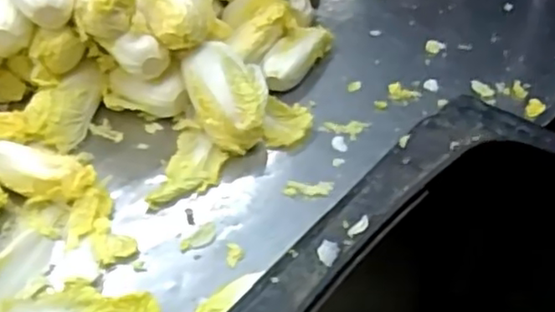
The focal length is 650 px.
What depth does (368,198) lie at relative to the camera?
63.9cm

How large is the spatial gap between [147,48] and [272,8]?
0.228m

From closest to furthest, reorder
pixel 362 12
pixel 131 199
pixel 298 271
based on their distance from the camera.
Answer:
1. pixel 298 271
2. pixel 131 199
3. pixel 362 12

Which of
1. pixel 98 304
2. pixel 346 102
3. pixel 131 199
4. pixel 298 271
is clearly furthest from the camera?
pixel 346 102

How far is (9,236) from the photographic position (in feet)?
2.657

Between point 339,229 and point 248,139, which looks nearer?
point 339,229

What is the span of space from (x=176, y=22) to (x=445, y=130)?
0.383m

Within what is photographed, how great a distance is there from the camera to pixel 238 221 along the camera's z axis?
32.77 inches

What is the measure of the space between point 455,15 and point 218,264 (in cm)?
71.1

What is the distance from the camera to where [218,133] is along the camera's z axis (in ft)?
2.878

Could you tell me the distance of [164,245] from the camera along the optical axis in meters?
0.794

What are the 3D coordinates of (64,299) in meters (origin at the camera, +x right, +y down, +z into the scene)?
(-0.232, 0.156, 0.719)

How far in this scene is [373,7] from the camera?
3.927ft

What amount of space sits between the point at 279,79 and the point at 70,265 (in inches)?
15.91

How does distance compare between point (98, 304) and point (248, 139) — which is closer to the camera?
point (98, 304)

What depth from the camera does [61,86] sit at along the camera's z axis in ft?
2.986

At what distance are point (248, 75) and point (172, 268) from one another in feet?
0.953

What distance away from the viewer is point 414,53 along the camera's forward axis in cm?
110.8

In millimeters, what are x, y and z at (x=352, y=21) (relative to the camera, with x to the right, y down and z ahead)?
(135, -244, 1176)

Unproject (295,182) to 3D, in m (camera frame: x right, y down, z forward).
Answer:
(0.023, 0.035, 0.868)

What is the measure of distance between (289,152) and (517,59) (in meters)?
0.466

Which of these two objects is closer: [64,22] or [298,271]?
[298,271]

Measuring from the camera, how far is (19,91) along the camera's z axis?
99.8 cm
